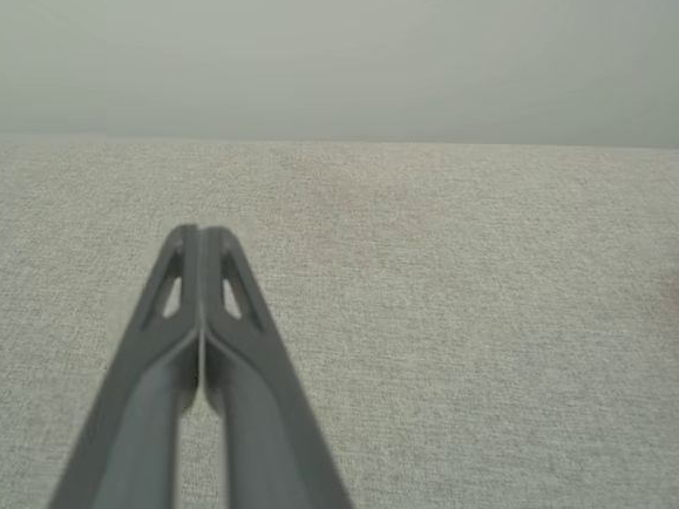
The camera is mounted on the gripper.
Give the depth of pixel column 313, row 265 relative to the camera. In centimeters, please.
30.7 centimeters.
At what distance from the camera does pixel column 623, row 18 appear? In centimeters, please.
57.3 centimeters.
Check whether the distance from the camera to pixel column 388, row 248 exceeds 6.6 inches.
Yes.
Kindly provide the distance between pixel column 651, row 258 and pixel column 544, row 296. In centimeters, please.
7.3 centimeters.
